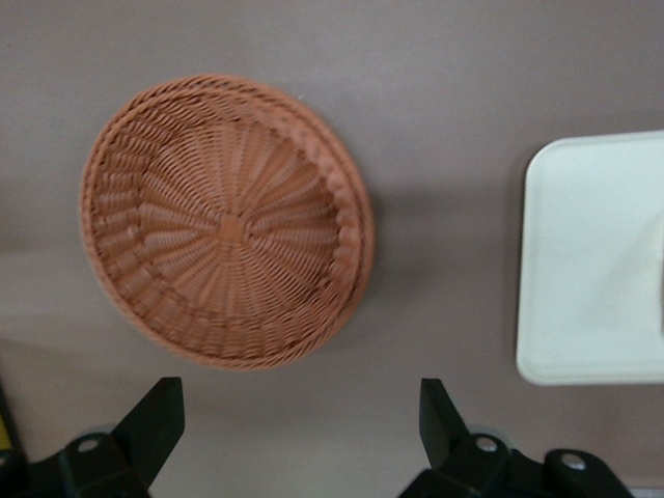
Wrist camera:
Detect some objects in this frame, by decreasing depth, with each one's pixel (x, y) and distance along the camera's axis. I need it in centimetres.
brown wicker basket: [227, 222]; 42.4 cm
white plastic tray: [591, 287]; 42.2 cm

